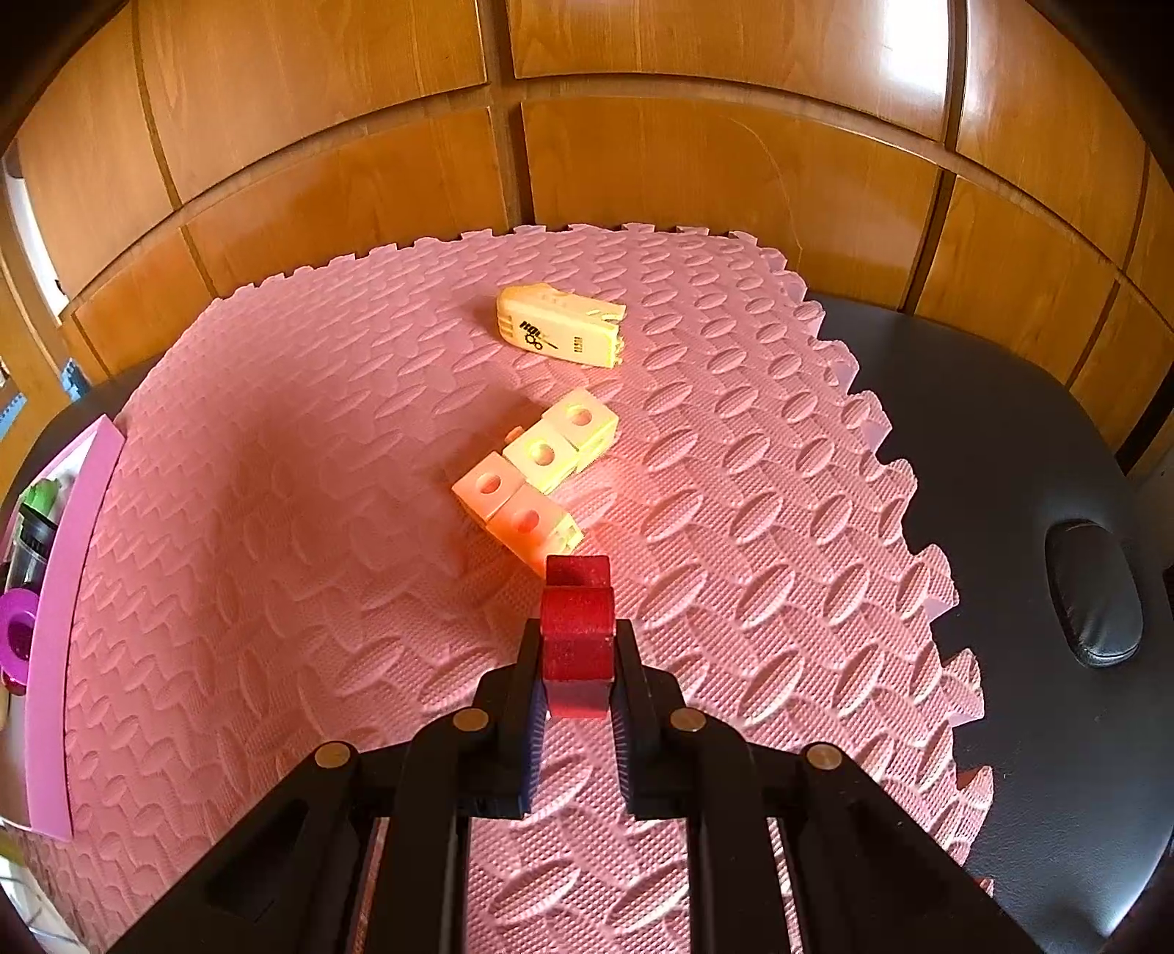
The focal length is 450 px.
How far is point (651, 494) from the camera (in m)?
0.164
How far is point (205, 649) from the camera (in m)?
0.131
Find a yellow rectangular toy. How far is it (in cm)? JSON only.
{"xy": [544, 319], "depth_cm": 19.2}
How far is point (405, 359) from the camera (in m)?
0.222
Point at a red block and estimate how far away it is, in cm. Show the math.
Location: (564, 571)
Edges: (547, 571), (609, 571)
Apparent size = 609 - 547 = 62 px
Actual size ~ 1.5 cm
Depth = focal length * actual size / apparent size = 450 * 1.5 / 62 = 10.9 cm
